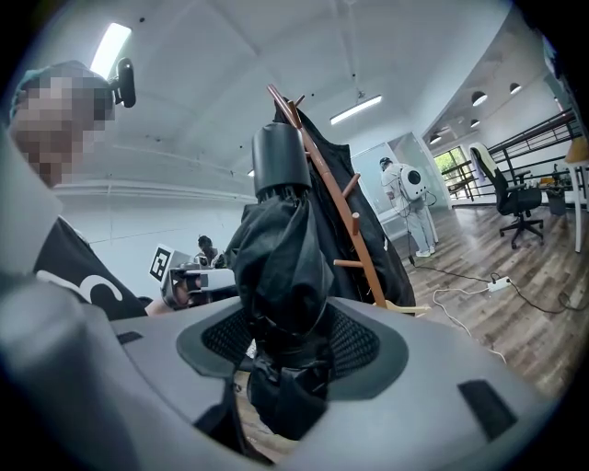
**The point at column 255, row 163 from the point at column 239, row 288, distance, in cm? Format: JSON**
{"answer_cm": 8.2}

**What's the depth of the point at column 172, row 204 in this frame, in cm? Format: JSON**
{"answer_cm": 238.5}

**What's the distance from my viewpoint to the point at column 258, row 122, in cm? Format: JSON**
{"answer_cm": 255.1}

